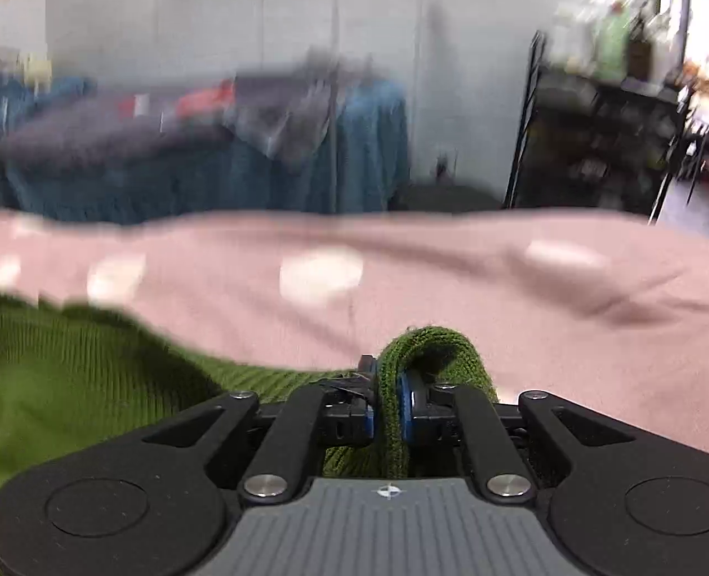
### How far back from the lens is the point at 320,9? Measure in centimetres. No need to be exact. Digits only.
115

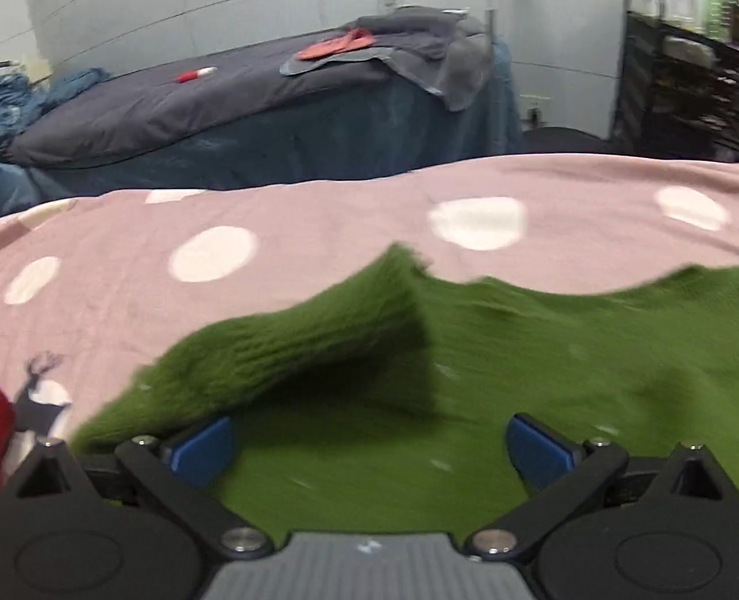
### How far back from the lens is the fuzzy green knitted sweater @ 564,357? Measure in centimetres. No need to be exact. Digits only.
18

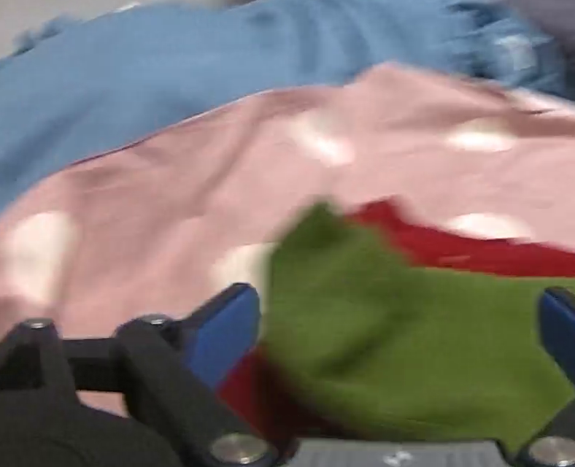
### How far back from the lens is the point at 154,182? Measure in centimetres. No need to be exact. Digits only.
43

